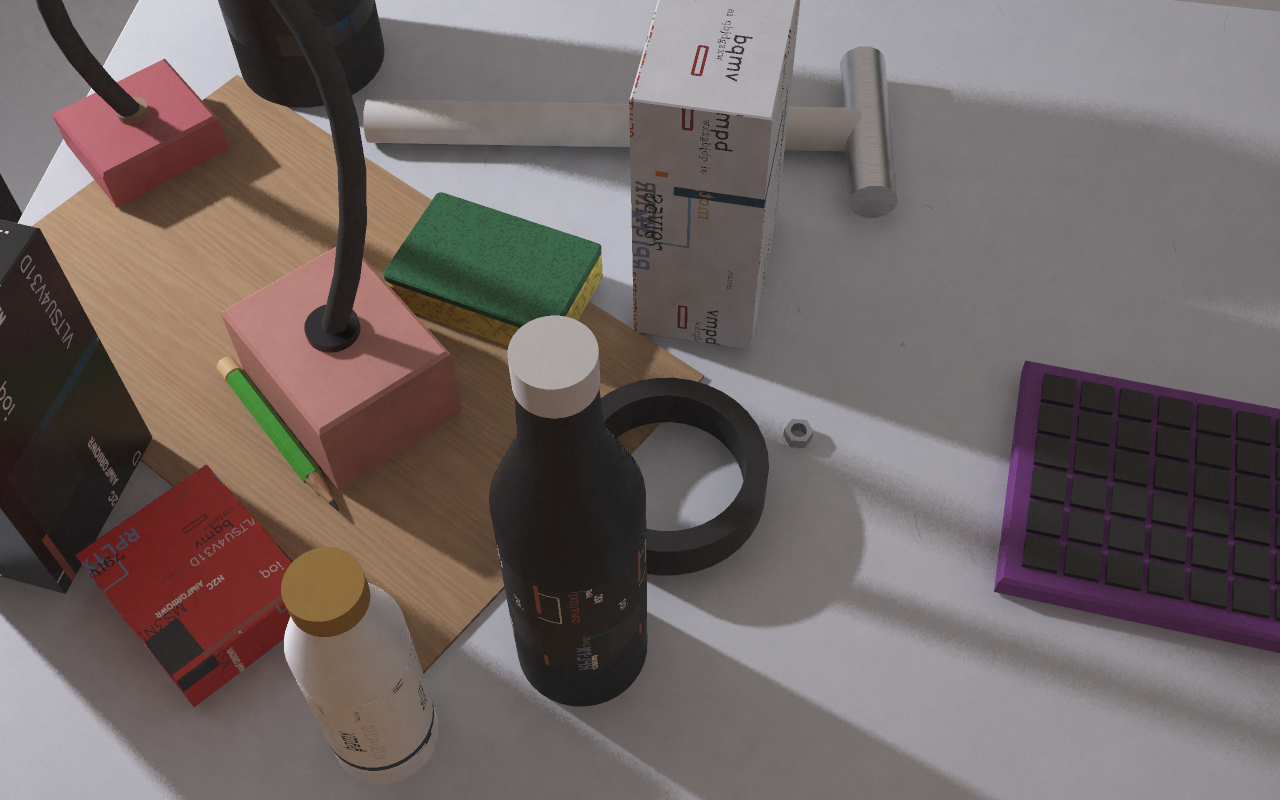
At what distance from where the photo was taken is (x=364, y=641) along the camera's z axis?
1.751ft

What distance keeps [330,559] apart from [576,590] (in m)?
0.094

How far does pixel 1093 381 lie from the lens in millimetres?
727

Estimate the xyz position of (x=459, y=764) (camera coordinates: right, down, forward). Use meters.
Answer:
(-0.079, 0.160, 0.633)

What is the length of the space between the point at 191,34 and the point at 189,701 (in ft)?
1.474

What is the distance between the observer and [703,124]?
0.625 metres

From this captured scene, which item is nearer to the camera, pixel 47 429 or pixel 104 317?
pixel 47 429

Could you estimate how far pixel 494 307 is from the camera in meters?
0.737

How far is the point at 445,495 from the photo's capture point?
706 mm

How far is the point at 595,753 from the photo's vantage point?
25.00 inches

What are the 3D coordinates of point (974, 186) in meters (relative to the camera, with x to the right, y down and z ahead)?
(0.191, -0.122, 0.820)

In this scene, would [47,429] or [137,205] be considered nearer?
[47,429]

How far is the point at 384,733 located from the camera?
1.913ft

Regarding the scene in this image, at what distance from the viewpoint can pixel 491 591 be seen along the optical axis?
0.677 metres

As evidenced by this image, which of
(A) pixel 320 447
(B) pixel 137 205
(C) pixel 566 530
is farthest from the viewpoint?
(B) pixel 137 205

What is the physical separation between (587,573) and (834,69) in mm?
448

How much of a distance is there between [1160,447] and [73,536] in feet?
1.709
